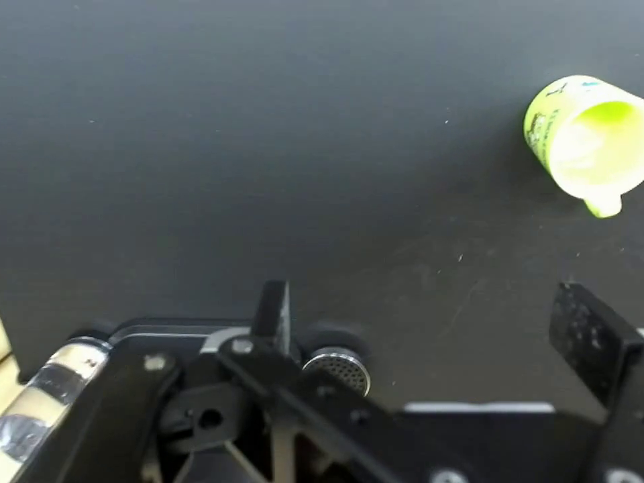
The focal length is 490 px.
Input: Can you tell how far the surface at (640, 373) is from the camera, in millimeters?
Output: Looks like 98 mm.
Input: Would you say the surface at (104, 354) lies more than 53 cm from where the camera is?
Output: yes
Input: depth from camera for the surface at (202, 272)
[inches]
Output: About 24.3 in.
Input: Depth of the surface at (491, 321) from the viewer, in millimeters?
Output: Its depth is about 601 mm.
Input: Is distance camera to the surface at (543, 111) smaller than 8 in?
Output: no
